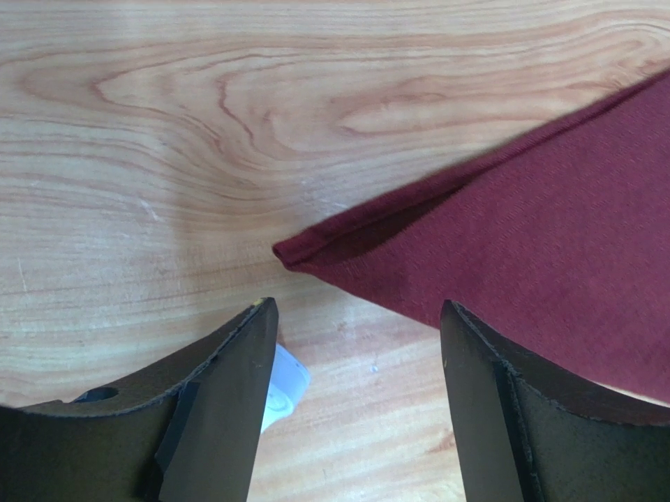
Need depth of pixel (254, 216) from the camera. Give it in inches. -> 6.9 in
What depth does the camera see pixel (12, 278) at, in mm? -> 159 mm
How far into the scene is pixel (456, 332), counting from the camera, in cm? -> 12.1 cm
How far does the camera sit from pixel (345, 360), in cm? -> 19.7 cm
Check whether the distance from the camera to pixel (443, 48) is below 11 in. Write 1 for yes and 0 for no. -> 1
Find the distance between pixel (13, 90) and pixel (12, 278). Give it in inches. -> 2.4 in
